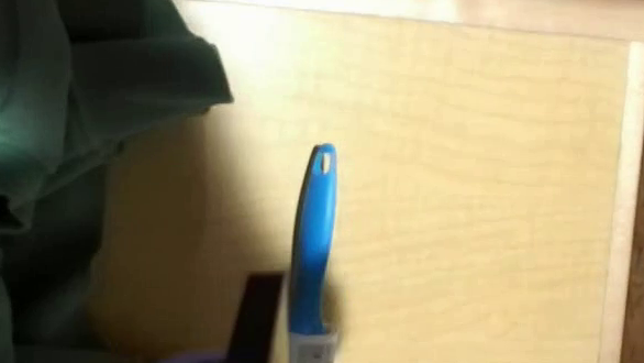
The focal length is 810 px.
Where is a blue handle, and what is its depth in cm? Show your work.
Location: (317, 190)
Edge pixels: (306, 334), (319, 145)
Apparent size = sqrt((319 - 306)**2 + (334 - 145)**2) = 189 px
Actual size ~ 8.8 cm
Depth = focal length * actual size / apparent size = 810 * 8.8 / 189 = 37.7 cm
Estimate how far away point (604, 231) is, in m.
0.449
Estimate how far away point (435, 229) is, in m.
0.412
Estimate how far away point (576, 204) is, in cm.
44.0
